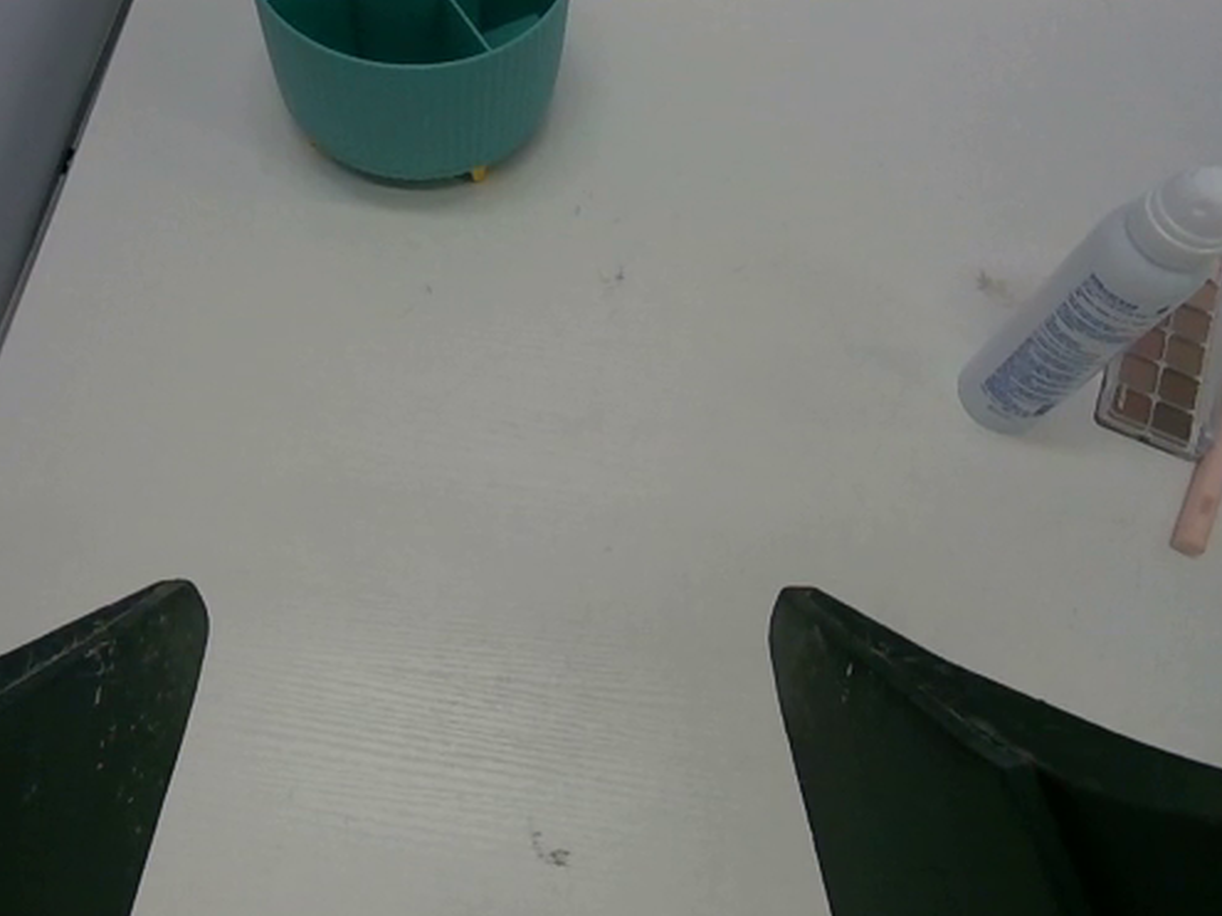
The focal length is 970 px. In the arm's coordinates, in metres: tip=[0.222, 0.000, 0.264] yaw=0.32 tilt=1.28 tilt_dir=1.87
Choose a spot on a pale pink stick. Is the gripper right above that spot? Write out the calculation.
Pale pink stick: pixel (1205, 490)
Going straight down, the gripper lands at: (480, 784)
Offset right in the picture ≈ 0.334 m
Offset up in the picture ≈ 0.131 m
Picture right, in the arm's axes = (cos(yaw), sin(yaw)) = (cos(0.32), sin(0.32)) = (0.949, 0.315)
Picture up, in the arm's axes = (-sin(yaw), cos(yaw)) = (-0.315, 0.949)
Move = offset right × picture right + offset up × picture up = 0.334 × (0.949, 0.315) + 0.131 × (-0.315, 0.949) = (0.276, 0.230) m
Target = tip + move = (0.222, 0.000) + (0.276, 0.230) = (0.498, 0.230) m
Distance to move = √(0.276² + 0.230²) = 0.359 m
Lined up (within 0.02 m)? 0.359 ≥ 0.02, so no
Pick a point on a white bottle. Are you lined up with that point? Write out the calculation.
White bottle: pixel (1144, 260)
Going straight down, the gripper lands at: (480, 784)
Offset right in the picture ≈ 0.235 m
Offset up in the picture ≈ 0.168 m
Picture right, in the arm's axes = (cos(yaw), sin(yaw)) = (cos(0.32), sin(0.32)) = (0.949, 0.315)
Picture up, in the arm's axes = (-sin(yaw), cos(yaw)) = (-0.315, 0.949)
Move = offset right × picture right + offset up × picture up = 0.235 × (0.949, 0.315) + 0.168 × (-0.315, 0.949) = (0.170, 0.233) m
Target = tip + move = (0.222, 0.000) + (0.170, 0.233) = (0.392, 0.233) m
Distance to move = √(0.170² + 0.233²) = 0.288 m
Lined up (within 0.02 m)? 0.288 ≥ 0.02, so no
